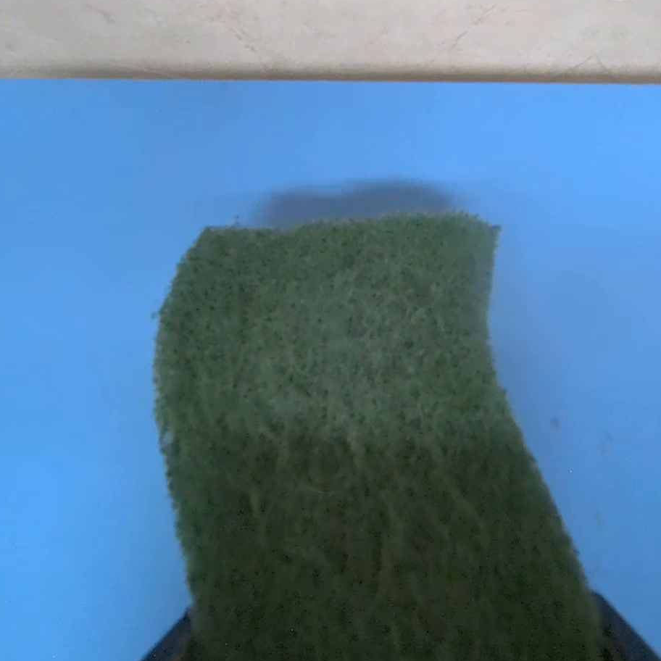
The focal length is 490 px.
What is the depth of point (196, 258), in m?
0.10
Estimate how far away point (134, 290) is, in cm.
12.2
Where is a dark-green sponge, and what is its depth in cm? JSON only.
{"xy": [398, 625], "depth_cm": 7.9}
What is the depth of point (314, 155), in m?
0.14
